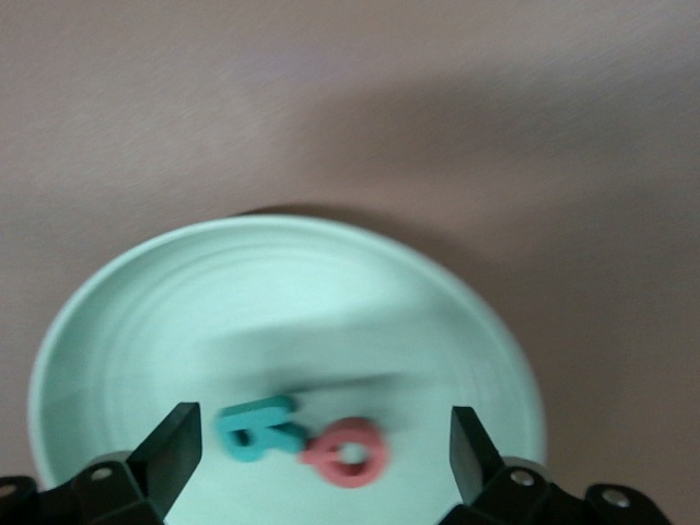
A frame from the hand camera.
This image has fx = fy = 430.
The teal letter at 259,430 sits 18.3 centimetres from the camera.
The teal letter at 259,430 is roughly 2.3 centimetres across.
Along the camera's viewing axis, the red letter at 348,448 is 19.2 centimetres out.
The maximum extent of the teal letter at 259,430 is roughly 3.2 centimetres.
